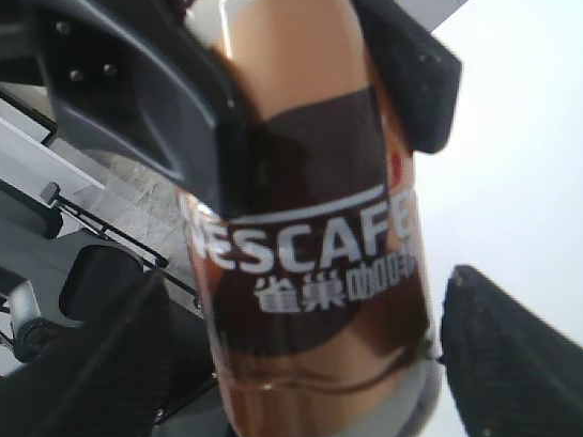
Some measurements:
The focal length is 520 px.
my fingertips and the coffee bottle seen at (x=311, y=283), less than 3 centimeters apart? Answer in JSON. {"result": true}
